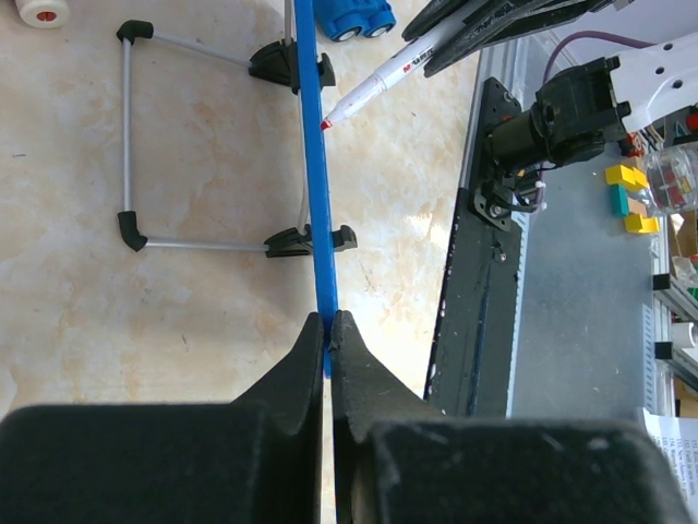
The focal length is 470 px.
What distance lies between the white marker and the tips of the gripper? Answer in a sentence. The white marker sits 12.0 cm from the gripper's fingertips.
